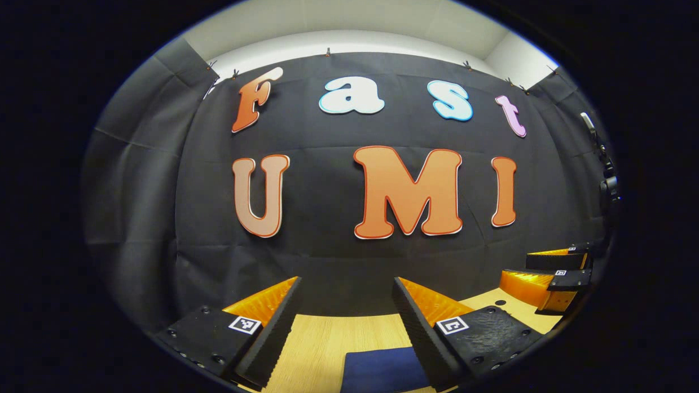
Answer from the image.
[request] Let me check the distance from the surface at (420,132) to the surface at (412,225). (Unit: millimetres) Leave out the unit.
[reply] 356
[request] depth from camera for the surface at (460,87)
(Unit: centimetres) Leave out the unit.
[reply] 54.5
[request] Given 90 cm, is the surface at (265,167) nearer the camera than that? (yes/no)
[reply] yes
